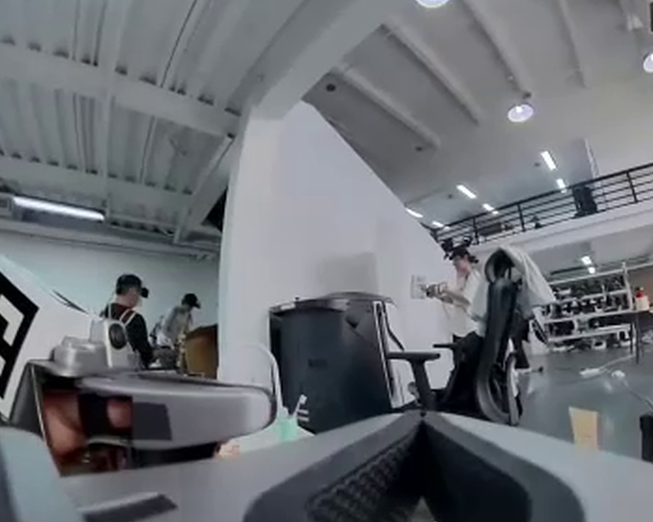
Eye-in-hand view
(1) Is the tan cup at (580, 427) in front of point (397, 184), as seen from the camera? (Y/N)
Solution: Y
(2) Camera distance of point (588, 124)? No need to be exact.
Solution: 366 cm
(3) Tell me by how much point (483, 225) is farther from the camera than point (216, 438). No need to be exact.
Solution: 559 cm
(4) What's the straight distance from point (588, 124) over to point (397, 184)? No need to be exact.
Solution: 481 cm
